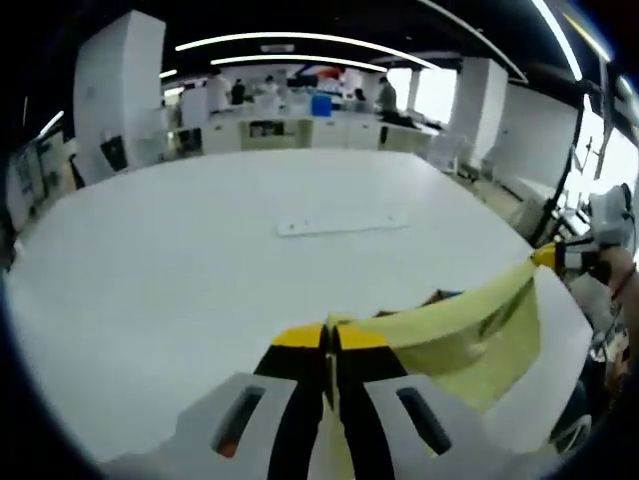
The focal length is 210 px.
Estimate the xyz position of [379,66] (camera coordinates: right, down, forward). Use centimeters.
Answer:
(162.5, -520.0, 486.2)

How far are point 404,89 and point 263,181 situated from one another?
644.2 centimetres

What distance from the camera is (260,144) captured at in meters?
3.771

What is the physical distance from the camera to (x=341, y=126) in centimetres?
207.4

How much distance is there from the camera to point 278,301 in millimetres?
285

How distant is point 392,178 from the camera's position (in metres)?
0.701

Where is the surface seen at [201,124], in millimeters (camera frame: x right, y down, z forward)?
(-1296, -1135, 1676)

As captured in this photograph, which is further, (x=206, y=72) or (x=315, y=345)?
(x=206, y=72)

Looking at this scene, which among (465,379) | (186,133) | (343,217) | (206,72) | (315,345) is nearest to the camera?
(315,345)

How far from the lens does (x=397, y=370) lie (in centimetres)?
6.5

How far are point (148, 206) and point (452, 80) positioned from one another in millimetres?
5865

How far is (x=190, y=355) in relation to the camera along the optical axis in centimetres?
19.5

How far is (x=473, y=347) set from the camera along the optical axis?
0.204 metres

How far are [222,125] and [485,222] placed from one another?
222.4 cm

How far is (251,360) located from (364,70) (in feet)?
23.371

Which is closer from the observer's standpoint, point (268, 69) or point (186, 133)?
point (186, 133)

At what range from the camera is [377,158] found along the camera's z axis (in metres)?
0.881
